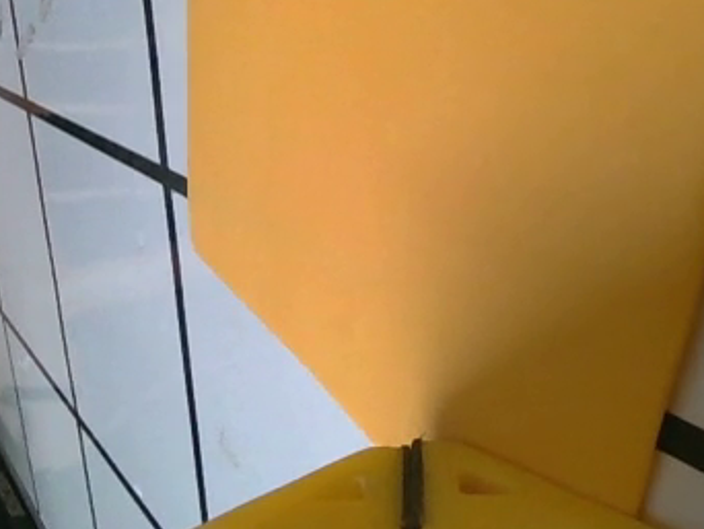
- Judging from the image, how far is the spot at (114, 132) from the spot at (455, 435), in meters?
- 0.110 m
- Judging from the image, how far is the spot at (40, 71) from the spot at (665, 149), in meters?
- 0.186 m
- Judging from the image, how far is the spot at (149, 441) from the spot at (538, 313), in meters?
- 0.149 m
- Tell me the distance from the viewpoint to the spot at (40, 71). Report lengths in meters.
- 0.211 m
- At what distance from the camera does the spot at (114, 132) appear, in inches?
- 6.8 in
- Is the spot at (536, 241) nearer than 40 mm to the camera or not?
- no
